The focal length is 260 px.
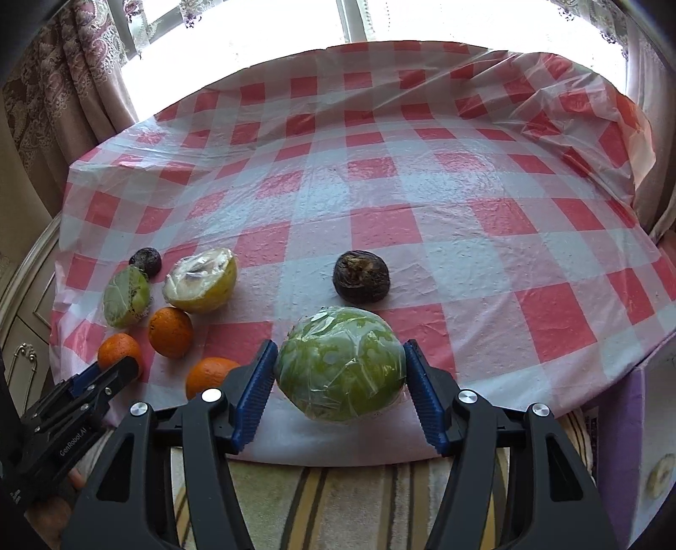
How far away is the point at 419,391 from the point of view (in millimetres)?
87

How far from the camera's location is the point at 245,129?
1.416 feet

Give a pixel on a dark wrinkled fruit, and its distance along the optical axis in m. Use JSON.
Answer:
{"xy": [361, 282], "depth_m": 0.159}

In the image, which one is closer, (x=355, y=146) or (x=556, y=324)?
(x=556, y=324)

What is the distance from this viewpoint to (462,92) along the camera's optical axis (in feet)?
1.214

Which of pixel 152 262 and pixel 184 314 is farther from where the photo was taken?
pixel 152 262

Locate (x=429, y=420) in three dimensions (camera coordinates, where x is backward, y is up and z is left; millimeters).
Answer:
(-73, -46, -29)

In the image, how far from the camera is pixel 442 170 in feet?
0.859

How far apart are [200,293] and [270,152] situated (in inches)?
12.86

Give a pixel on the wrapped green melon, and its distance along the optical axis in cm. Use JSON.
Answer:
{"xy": [340, 363], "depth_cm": 8.9}

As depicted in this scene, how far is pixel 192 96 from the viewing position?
0.419 metres

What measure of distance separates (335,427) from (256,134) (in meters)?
0.499

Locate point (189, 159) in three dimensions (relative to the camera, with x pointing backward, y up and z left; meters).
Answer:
(-0.394, 0.228, 0.285)

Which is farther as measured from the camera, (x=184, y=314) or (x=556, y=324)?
(x=184, y=314)

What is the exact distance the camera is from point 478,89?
34.8cm

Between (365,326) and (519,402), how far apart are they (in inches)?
3.99

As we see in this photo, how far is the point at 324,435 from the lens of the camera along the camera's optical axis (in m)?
0.120

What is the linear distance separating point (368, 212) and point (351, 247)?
0.153ft

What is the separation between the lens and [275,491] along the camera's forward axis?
0.326 feet
